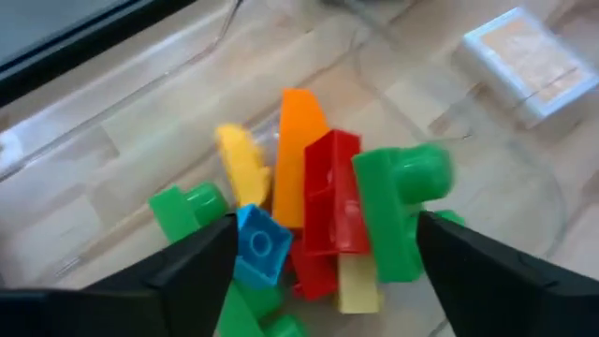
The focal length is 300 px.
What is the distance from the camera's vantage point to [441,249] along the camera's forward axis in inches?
3.55

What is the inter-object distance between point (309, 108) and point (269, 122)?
1.79 inches

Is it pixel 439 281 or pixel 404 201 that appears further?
pixel 404 201

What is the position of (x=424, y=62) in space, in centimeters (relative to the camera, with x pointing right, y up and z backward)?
(10.5, 9.4, -26.0)

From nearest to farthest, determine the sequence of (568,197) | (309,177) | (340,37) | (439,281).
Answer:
(439,281) → (309,177) → (568,197) → (340,37)

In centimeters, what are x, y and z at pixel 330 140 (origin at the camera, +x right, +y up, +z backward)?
(1.5, 1.6, -16.1)

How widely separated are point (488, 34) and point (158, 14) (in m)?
0.284

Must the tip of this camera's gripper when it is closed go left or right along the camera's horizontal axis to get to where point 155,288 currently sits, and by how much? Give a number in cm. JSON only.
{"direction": "left", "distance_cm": 3.9}

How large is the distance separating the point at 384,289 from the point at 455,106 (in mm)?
156

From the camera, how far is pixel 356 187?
0.504 ft

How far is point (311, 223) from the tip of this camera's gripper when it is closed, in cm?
5.5

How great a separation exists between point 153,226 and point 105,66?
5.82 inches

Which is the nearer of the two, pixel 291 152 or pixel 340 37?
pixel 291 152

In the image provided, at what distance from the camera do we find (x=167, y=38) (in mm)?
264

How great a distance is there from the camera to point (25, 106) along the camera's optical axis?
0.240 m

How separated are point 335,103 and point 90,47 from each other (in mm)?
210

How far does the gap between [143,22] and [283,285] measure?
0.823 ft

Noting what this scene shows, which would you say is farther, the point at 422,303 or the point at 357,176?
the point at 422,303

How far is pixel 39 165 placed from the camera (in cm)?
22.3

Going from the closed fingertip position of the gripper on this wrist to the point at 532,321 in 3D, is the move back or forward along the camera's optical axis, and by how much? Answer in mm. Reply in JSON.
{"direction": "back", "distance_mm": 50}

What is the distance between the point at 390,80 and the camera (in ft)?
0.829

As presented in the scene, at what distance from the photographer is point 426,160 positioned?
0.136 metres

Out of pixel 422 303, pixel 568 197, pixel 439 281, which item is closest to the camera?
pixel 439 281

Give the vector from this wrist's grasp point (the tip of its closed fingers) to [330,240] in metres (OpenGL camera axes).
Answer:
(0.004, -0.016, -0.044)

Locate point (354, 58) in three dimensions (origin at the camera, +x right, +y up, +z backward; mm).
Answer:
(45, 97, -260)

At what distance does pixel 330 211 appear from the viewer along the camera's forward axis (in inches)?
6.22

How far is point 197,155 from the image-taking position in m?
0.227
